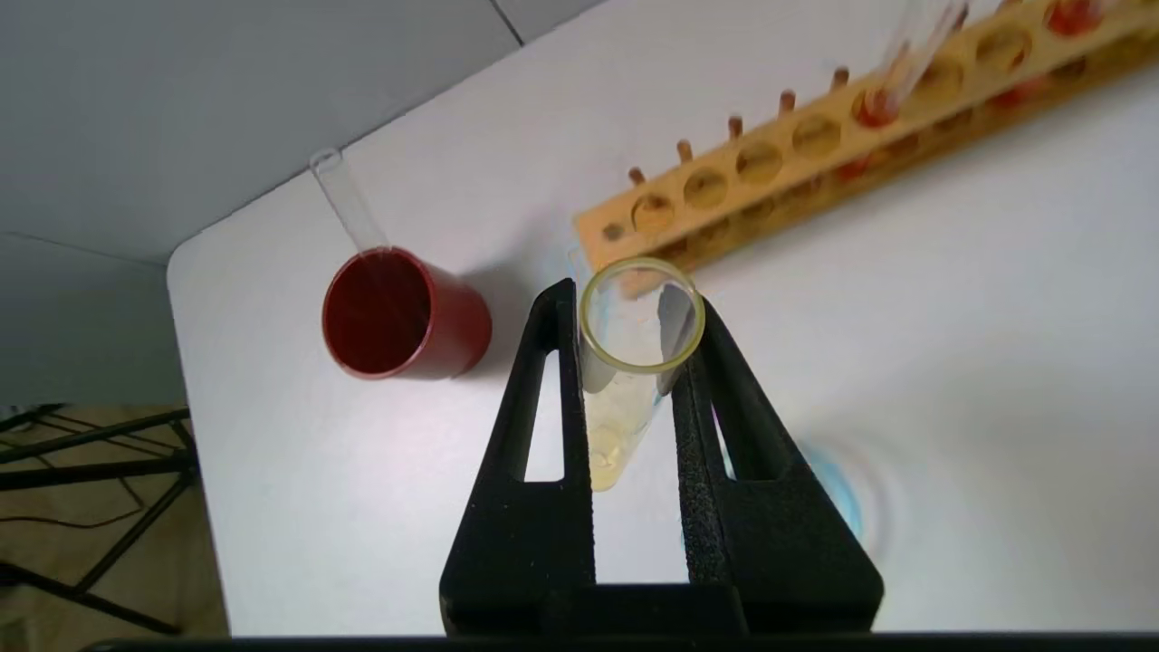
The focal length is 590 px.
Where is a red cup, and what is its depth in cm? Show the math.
Pixel: (404, 313)
Opposite edges: (322, 313), (488, 313)
Size in pixels = 488 − 322 = 166 px
Real size ≈ 10.9 cm
Depth = focal length × real size / size in pixels = 590 × 10.9 / 166 = 38.7 cm
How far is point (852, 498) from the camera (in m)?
0.34
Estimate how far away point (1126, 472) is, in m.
0.30
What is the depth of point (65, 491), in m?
1.62
